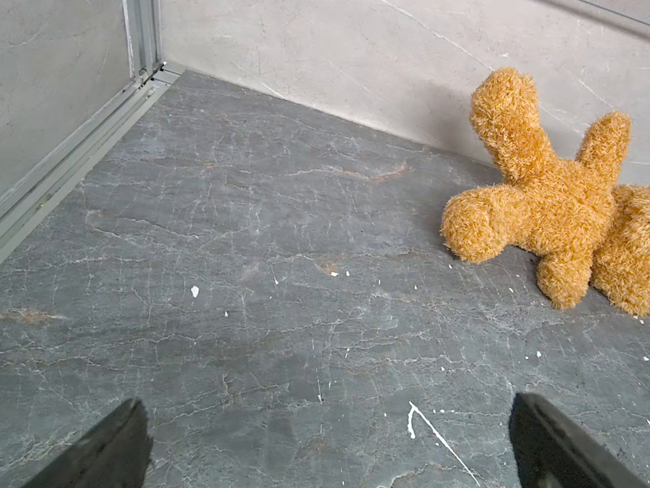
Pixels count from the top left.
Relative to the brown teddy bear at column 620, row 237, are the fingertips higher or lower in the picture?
Lower

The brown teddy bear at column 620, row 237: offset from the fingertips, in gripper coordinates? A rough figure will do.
Right by 12 inches, down by 4 inches, forward by 11 inches

